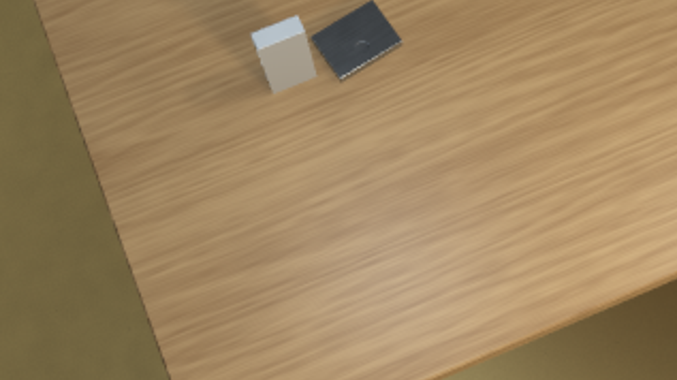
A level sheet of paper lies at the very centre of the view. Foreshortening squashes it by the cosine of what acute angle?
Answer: 18 degrees
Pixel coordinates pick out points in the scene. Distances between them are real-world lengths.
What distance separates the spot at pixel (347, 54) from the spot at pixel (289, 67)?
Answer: 2.3 in
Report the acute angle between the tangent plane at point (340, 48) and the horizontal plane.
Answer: 0 degrees
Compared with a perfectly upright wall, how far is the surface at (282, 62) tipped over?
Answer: 0 degrees
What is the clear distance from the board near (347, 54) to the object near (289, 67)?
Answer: 0.4 in
